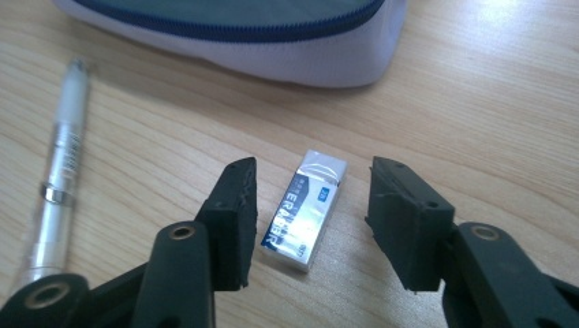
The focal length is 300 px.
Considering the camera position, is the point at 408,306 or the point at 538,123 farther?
the point at 538,123

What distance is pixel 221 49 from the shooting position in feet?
0.407

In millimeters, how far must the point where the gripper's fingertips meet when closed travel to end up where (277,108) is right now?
50

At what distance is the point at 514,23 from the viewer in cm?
17.0

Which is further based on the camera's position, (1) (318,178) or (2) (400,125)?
(2) (400,125)

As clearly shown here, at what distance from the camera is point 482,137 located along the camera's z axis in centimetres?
13.1

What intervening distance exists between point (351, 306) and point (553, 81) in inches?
5.83

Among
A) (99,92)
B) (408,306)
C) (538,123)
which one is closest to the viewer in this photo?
(408,306)

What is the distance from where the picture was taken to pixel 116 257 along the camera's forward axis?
0.368ft

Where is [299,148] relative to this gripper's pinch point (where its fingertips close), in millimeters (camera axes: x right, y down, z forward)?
(-4, -13, 21)

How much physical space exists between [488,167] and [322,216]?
75 mm

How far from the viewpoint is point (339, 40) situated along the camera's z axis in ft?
0.378

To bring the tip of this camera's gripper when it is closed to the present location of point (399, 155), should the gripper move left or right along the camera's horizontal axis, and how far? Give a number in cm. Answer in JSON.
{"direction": "right", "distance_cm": 3.9}

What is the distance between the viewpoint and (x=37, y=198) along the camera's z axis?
11.9 centimetres

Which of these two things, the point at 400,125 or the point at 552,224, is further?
the point at 400,125

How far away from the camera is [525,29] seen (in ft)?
0.549

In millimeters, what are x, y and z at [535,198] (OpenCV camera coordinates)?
(96, 14, 114)

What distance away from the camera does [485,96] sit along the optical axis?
0.143 m

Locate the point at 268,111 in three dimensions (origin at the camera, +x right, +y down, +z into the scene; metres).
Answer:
(-0.010, -0.026, 0.146)

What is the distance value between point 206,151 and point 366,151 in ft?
0.236

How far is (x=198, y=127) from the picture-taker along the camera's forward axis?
0.471ft

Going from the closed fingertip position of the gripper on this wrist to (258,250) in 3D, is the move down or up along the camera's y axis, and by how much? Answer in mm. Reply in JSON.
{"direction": "down", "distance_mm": 26}

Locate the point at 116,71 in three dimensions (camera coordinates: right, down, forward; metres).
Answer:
(-0.099, -0.053, 0.170)

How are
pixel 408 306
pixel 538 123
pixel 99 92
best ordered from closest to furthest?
pixel 408 306 → pixel 538 123 → pixel 99 92

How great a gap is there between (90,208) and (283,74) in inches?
3.95

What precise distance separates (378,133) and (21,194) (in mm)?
161

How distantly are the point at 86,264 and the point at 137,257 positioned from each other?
0.019m
